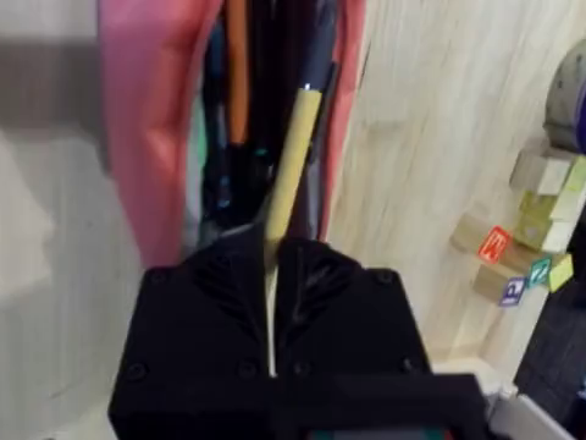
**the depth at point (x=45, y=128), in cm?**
Roughly 22.0 centimetres

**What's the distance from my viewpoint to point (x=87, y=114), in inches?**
Roughly 8.9 inches

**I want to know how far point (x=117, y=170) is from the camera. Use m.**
Roughly 0.182 metres

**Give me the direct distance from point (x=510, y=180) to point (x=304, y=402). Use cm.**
Roughly 37.2 centimetres

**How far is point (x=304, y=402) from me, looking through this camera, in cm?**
Roughly 10.0 centimetres

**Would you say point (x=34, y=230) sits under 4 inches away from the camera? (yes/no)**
No

